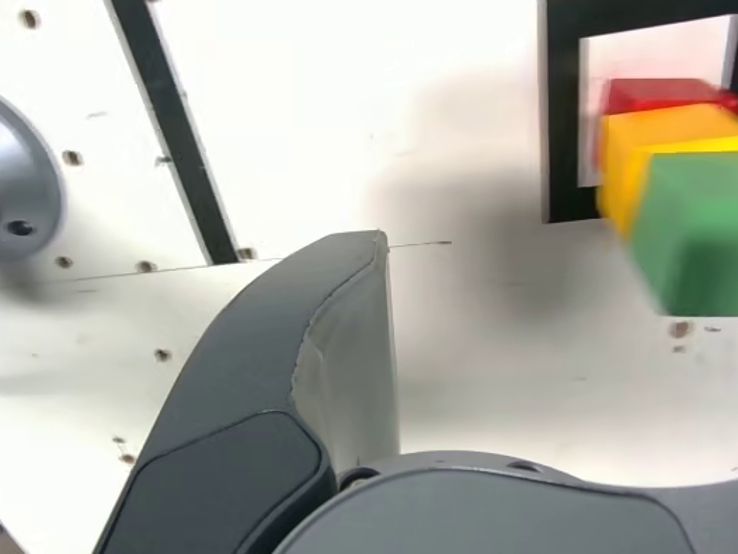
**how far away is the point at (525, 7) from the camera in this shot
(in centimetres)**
23.4 cm

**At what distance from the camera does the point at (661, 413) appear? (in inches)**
13.4 in

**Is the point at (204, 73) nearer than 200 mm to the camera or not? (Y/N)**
N

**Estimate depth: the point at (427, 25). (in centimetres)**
24.2 cm

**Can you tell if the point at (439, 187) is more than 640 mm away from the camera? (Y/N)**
N

